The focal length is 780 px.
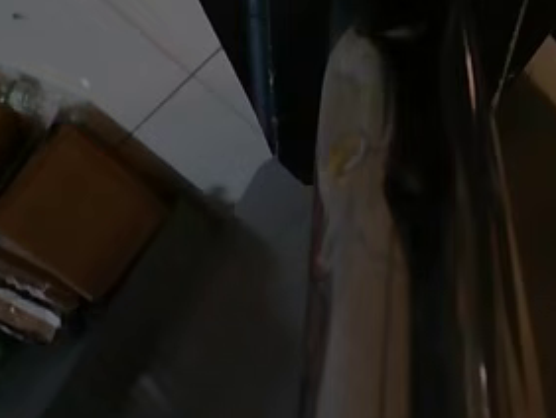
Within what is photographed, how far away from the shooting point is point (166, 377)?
0.926 m

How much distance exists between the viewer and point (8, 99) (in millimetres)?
1359

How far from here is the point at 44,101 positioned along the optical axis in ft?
4.391

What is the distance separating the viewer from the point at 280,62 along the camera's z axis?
7.5 cm

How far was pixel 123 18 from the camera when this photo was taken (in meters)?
1.135

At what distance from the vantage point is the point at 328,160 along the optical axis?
0.064 meters

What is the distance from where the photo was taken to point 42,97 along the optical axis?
1.337 m

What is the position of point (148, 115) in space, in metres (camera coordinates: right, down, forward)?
(-0.204, -0.148, 1.265)

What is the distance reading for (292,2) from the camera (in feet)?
0.233

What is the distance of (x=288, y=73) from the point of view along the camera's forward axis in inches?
3.00
